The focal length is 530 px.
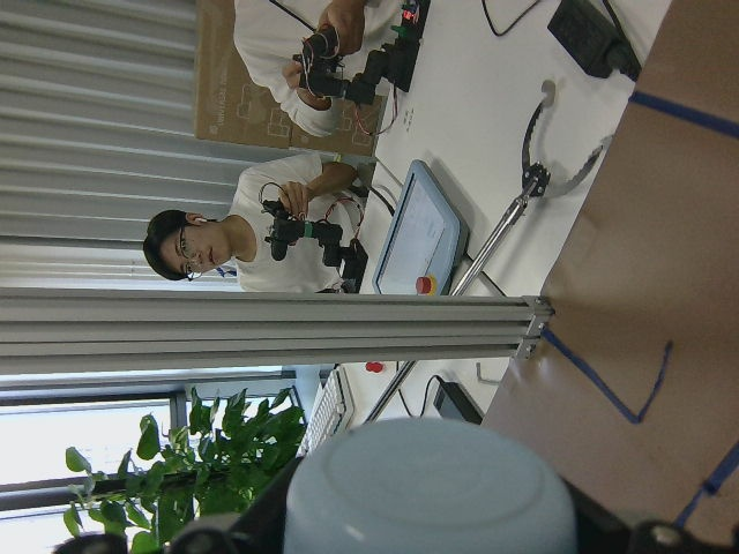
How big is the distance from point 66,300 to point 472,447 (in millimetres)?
355

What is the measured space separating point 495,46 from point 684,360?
0.544m

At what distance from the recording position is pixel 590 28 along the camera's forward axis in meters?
0.583

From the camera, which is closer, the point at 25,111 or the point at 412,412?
the point at 412,412

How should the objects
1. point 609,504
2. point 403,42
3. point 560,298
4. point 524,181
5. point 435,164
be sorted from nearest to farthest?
point 609,504 < point 560,298 < point 524,181 < point 435,164 < point 403,42

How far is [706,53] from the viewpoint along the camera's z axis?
0.416 m

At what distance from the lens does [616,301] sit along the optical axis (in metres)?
0.491

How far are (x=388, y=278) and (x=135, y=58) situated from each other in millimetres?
2425

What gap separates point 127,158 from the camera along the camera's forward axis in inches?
118.48

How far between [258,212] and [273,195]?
0.211 feet

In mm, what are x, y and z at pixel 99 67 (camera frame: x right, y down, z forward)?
(-1418, -1062, 2735)

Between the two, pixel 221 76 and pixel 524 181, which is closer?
pixel 524 181

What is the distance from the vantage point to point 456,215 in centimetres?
81.9

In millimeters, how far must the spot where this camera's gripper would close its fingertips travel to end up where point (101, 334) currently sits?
325

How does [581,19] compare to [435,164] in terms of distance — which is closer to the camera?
[581,19]

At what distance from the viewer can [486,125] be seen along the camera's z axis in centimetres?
80.0

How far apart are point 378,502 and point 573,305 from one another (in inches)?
18.14

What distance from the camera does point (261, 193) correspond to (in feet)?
4.826

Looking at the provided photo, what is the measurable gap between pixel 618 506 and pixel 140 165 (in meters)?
3.118

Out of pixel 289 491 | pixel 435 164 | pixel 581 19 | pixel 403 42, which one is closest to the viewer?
pixel 289 491

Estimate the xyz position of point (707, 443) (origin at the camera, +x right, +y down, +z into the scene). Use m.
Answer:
(0.255, 0.131, 0.410)

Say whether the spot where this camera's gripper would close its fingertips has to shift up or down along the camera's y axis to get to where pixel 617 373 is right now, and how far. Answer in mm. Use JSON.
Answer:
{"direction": "down", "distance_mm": 31}

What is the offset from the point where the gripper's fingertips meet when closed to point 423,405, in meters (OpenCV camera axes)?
(0.073, 0.174, 0.787)

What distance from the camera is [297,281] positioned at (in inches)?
62.16

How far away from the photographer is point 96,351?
40.6cm

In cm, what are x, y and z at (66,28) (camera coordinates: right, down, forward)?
(-151.8, -120.6, 260.4)

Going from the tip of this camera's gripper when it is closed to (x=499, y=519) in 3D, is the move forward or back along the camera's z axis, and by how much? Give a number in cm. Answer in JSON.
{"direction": "back", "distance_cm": 4.5}
